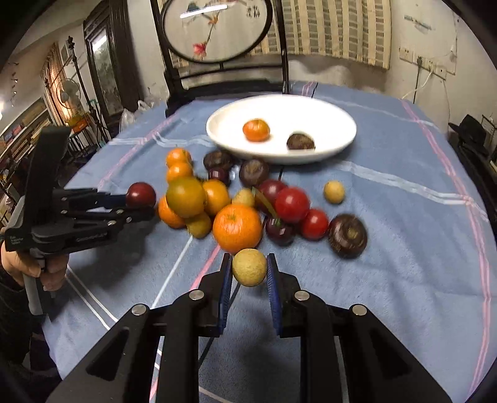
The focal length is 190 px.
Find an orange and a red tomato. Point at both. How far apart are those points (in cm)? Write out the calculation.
Orange: at (237, 228), depth ≈ 16.0 cm
Red tomato: at (292, 205), depth ≈ 15.1 cm
Offset across the image ≈ 4.9 cm
Depth offset = 16.0 - 15.1 = 0.9 cm
Distance = √(offset across the image² + depth offset²) = √(4.9² + 0.9²) = 5.0 cm
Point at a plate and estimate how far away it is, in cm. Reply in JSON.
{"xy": [332, 129], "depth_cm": 29.4}
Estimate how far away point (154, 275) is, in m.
0.170
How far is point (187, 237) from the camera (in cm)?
19.7
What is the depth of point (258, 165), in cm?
22.5
